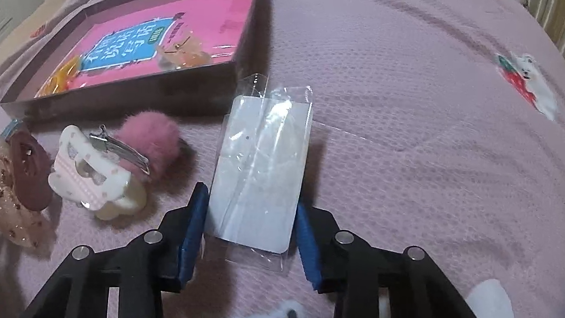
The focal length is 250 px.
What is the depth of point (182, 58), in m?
0.165
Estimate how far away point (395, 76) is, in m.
0.153
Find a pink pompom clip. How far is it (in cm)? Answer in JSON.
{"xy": [149, 142], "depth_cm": 11.9}
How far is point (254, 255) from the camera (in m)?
0.102
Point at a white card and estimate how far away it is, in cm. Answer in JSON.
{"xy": [263, 162], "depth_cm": 11.2}
